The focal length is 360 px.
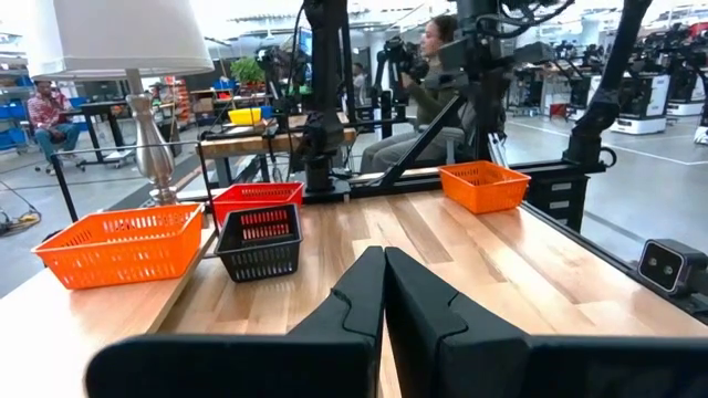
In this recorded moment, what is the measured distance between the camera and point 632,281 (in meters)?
0.421

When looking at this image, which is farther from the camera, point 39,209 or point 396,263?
point 39,209

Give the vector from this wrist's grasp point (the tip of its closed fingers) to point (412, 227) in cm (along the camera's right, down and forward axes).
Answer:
(8.5, 2.4, 50.5)

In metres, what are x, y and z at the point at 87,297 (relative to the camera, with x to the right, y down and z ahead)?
(-0.331, 0.118, 0.437)

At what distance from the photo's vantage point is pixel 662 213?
2.566 m

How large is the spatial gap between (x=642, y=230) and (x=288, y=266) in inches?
107.82

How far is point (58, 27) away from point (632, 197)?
11.808ft

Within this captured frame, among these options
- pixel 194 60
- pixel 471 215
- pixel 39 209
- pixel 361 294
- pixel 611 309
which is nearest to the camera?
pixel 361 294

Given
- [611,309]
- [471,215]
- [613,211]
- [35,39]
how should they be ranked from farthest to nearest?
[613,211] → [471,215] → [35,39] → [611,309]

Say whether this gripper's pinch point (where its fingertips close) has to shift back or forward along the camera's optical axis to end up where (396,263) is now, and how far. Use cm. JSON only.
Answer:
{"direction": "back", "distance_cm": 2.1}

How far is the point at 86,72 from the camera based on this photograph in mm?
469

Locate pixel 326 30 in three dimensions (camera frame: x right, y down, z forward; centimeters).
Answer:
(-5.4, -31.4, 65.1)

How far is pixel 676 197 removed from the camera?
2818 mm

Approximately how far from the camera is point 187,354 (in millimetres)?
33

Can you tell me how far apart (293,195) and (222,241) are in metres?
0.178

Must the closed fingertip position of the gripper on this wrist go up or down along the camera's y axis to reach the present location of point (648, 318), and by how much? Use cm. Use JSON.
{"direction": "down", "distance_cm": 10.0}

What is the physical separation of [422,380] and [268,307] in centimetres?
39.2

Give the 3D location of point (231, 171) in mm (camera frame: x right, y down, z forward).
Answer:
(-697, -170, 1998)

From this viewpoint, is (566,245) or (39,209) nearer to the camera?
(566,245)

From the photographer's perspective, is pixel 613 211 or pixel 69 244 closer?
pixel 69 244

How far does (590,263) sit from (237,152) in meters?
1.614

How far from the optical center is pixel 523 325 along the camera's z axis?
0.366 metres

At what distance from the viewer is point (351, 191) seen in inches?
30.14

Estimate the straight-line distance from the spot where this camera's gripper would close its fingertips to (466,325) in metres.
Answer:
0.050

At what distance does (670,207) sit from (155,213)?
3418 millimetres

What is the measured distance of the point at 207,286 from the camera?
0.483m

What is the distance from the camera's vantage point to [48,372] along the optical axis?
319mm
